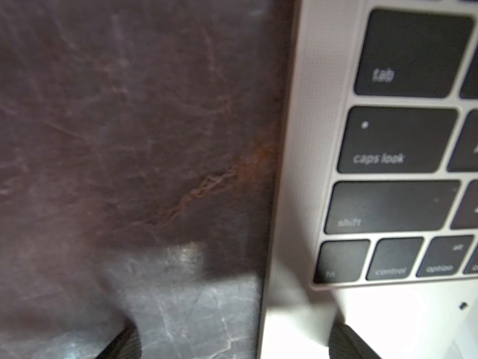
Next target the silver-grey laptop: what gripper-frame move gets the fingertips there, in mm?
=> Right by 64 millimeters, up by 43 millimeters and forward by 5 millimeters.
